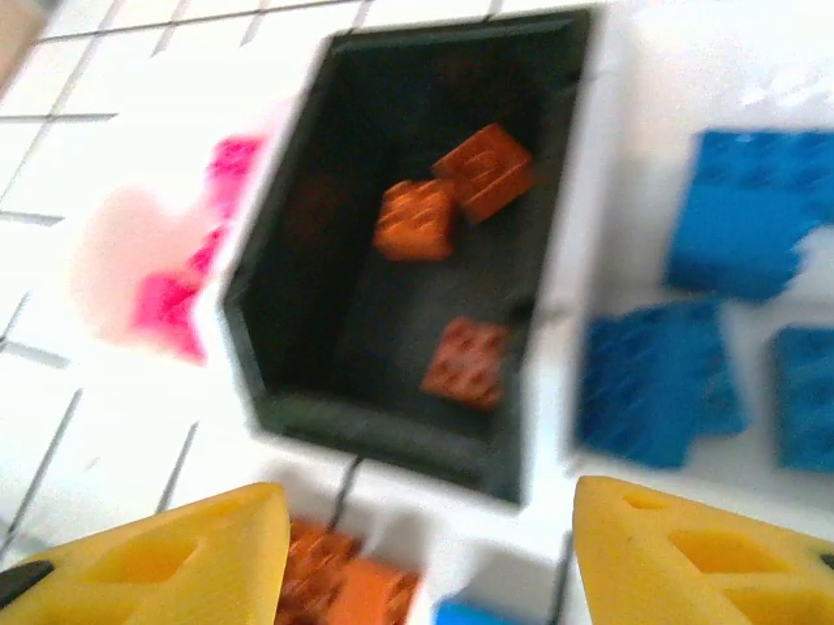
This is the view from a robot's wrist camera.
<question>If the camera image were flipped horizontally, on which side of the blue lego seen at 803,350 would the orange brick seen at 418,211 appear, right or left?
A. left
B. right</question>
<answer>B. right</answer>
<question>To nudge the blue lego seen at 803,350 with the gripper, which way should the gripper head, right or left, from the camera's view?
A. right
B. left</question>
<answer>A. right</answer>
